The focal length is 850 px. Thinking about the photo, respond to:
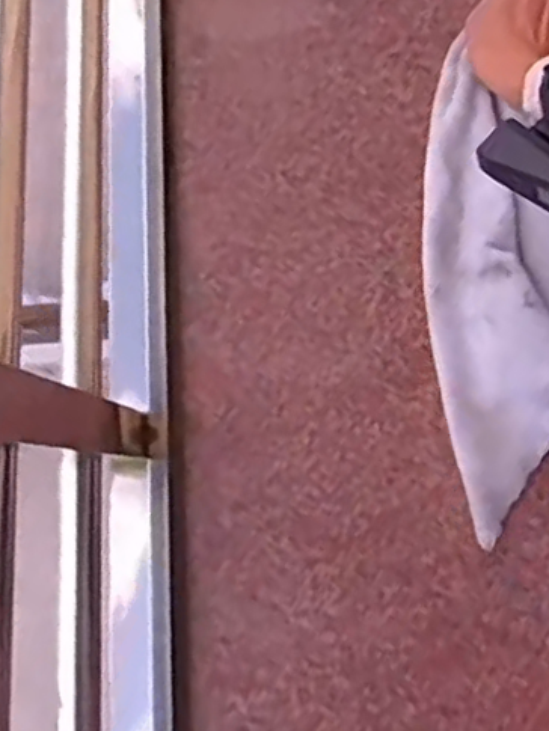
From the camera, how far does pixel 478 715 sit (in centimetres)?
50.3

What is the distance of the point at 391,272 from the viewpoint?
1.785 feet

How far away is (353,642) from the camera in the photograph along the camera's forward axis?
0.517 meters

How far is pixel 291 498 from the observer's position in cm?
53.3

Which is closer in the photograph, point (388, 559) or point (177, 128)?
point (388, 559)

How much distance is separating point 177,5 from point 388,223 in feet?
0.722

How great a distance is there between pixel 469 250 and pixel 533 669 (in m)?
0.250

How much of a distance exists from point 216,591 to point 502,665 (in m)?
0.173

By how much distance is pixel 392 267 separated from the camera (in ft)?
1.785

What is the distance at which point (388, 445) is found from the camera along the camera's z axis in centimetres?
53.0

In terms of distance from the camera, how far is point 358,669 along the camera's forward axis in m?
0.515

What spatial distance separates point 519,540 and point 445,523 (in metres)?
0.045

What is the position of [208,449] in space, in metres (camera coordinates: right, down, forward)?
(-0.039, 0.051, 0.543)

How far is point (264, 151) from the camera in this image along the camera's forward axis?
563 millimetres

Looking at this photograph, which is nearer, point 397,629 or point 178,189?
point 397,629

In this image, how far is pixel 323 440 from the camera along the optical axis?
535mm

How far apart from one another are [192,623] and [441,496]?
165 mm

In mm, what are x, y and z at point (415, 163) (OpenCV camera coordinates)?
(94, -136, 552)

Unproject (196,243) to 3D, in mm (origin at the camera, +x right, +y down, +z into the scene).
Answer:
(-51, -82, 564)

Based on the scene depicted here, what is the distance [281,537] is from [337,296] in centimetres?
15.3
